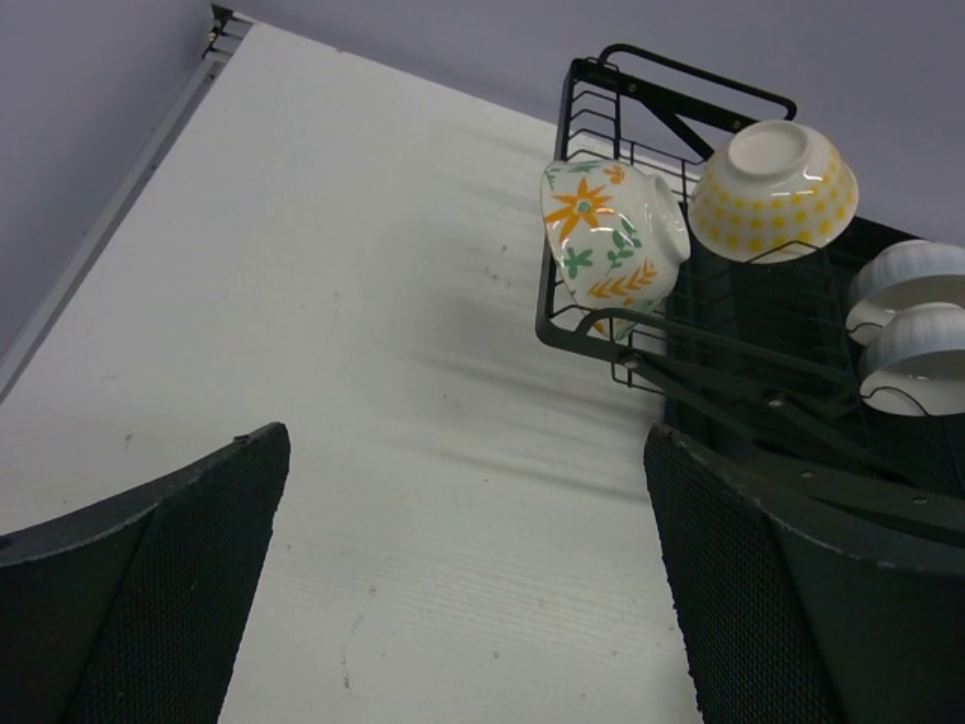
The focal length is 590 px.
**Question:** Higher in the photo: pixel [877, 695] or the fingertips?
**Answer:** the fingertips

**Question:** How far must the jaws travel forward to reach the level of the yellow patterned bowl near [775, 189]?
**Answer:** around 11.0 inches

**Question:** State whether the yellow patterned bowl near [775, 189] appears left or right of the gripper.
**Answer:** right

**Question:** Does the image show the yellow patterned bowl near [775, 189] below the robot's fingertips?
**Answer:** no

